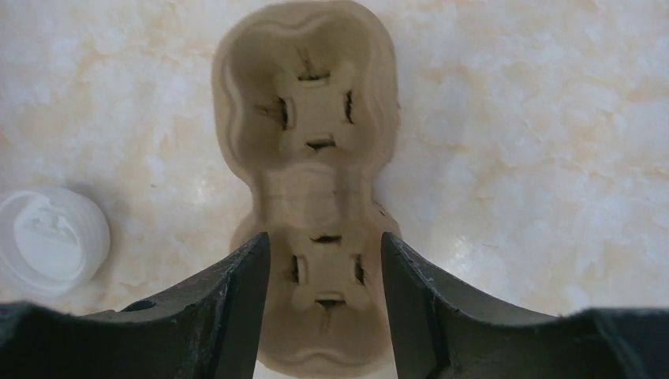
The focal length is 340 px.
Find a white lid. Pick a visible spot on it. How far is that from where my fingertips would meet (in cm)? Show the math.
Where the fingertips would meet: at (325, 239), depth ≈ 14.9 cm
White lid: at (54, 228), depth ≈ 28.2 cm
Forward = object depth - fingertip depth = 28.2 - 14.9 = 13.3 cm
Right of the fingertips ≈ -23.1 cm
Down from the fingertips ≈ 1.0 cm
Straight-line distance = sqrt(forward^2 + right^2 + down^2) = sqrt(13.3^2 + (-23.1)^2 + 1.0^2) = 26.7 cm
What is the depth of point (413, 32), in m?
0.26
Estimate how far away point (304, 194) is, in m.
0.20
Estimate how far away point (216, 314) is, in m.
0.08
